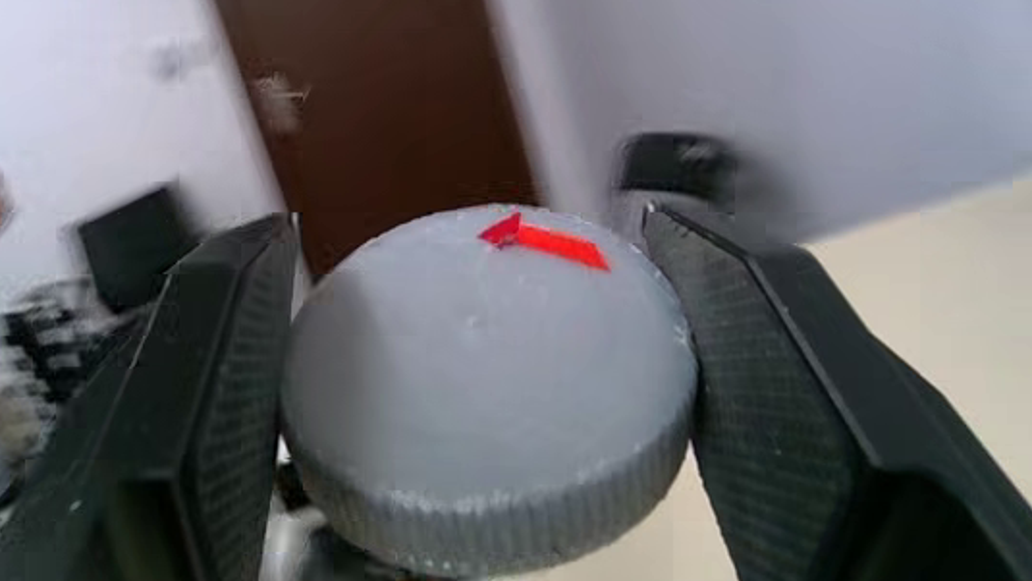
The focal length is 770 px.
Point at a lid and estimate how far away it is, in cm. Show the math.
Position in the image: (490, 383)
Edges: (284, 427), (692, 356)
Size in pixels = sqrt((692 - 284)^2 + (427 - 356)^2) = 414 px
Real size: about 4.5 cm
Distance = focal length * real size / size in pixels = 770 * 4.5 / 414 = 8.4 cm
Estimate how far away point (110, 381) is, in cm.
6.6
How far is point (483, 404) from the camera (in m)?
0.08
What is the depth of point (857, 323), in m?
0.07
